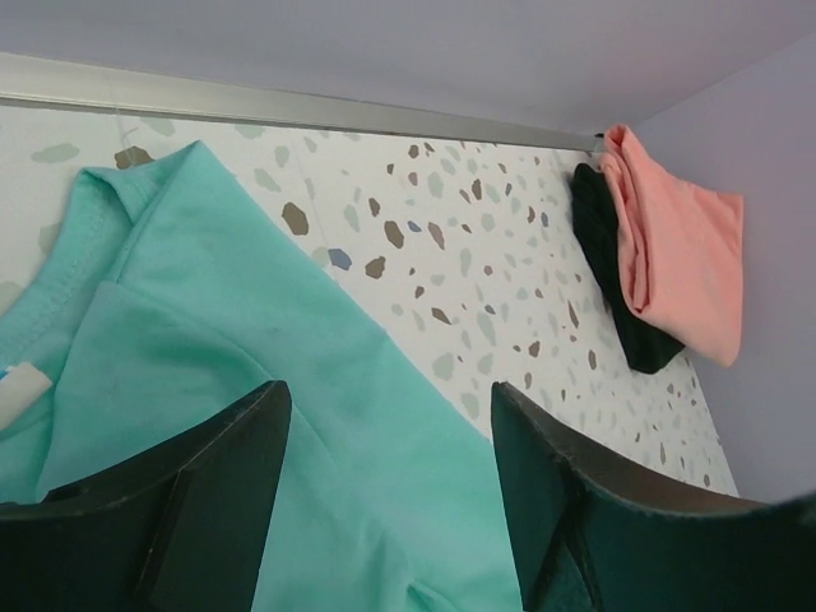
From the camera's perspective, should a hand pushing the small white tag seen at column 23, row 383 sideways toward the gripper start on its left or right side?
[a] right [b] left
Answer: b
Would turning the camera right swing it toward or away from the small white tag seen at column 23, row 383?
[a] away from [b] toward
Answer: a
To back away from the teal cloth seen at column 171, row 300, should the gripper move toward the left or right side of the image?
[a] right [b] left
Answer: a
